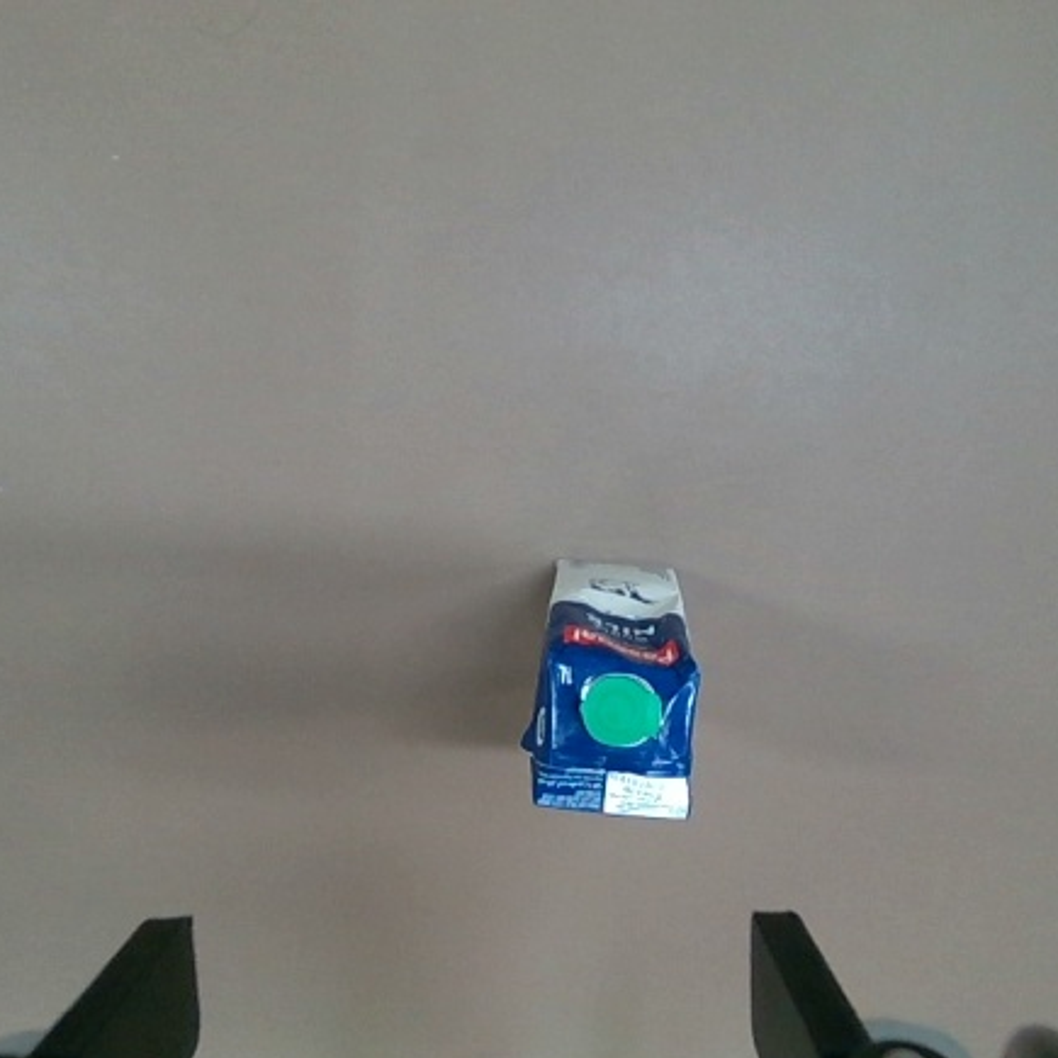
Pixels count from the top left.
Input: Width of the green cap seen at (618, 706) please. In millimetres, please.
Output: 35
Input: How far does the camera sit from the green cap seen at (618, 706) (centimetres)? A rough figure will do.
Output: 41
